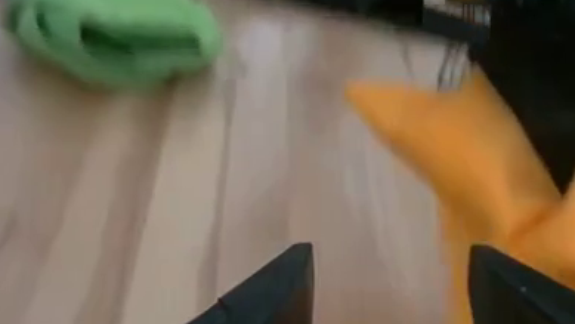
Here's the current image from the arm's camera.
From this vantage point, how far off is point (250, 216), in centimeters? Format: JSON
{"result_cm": 33.5}
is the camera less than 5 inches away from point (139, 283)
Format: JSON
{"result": false}
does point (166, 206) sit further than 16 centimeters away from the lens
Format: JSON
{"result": true}
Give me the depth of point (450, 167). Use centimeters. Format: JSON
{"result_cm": 18.4}
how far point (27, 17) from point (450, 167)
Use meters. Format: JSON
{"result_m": 0.310}
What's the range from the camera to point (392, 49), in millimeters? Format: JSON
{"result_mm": 557}
